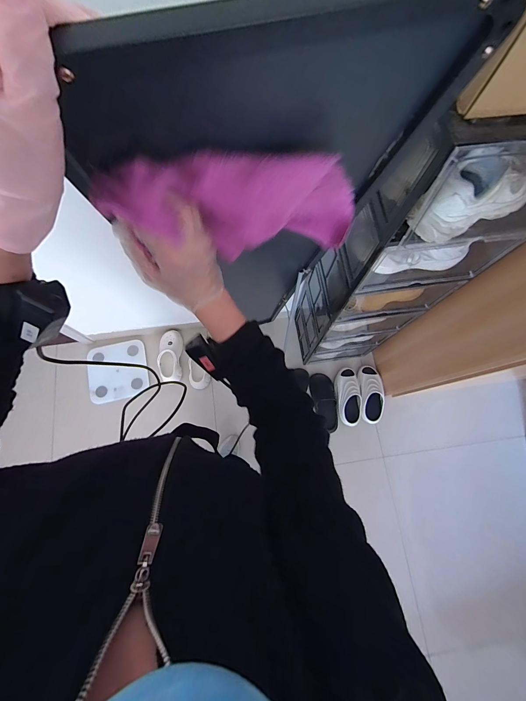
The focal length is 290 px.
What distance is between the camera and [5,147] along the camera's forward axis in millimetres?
157

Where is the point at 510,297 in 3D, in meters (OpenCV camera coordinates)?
(0.583, -0.125, 0.695)

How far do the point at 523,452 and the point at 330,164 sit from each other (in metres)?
1.73

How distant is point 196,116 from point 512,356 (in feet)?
2.70

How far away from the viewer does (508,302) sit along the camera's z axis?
702 mm

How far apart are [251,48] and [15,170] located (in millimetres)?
198

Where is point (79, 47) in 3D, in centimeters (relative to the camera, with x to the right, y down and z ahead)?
(-9.4, -15.5, 15.1)

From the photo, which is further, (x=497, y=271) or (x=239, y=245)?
(x=497, y=271)

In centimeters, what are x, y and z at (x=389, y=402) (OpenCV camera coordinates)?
(98.1, 40.4, 229.4)

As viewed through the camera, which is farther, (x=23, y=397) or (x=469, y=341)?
(x=23, y=397)

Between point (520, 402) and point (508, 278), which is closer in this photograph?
point (508, 278)

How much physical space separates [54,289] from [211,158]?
0.17m

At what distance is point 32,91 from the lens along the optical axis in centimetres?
14.5

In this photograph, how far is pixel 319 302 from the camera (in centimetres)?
105.9

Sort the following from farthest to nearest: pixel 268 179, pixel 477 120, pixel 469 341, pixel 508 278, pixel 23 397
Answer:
pixel 23 397 > pixel 469 341 > pixel 508 278 > pixel 477 120 > pixel 268 179

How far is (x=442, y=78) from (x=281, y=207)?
0.16m

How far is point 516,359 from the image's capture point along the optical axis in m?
0.70

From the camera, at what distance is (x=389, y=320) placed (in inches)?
43.16

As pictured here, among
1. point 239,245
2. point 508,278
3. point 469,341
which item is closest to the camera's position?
point 239,245

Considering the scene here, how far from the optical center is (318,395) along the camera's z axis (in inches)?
55.34

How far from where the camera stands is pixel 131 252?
11.92 inches

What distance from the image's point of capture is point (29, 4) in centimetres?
13.0

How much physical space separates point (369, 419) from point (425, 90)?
128.1cm
